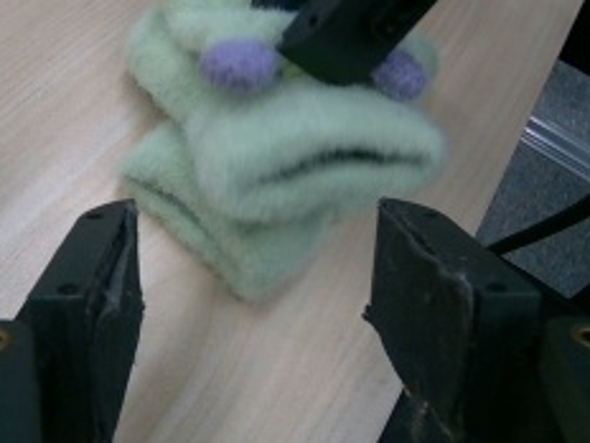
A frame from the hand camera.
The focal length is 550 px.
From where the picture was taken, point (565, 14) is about two hundred seventy-eight millimetres away.
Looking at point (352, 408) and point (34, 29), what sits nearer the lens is point (352, 408).
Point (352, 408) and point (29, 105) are one hundred thirty-one millimetres apart.
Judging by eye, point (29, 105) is one hundred sixty-two millimetres from the camera.
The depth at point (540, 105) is one thousand three hundred fifty-three millimetres.
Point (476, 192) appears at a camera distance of two hundred five millimetres.
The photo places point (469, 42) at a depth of two hundred forty-six millimetres.
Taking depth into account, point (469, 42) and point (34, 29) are one hundred seventy-seven millimetres apart.
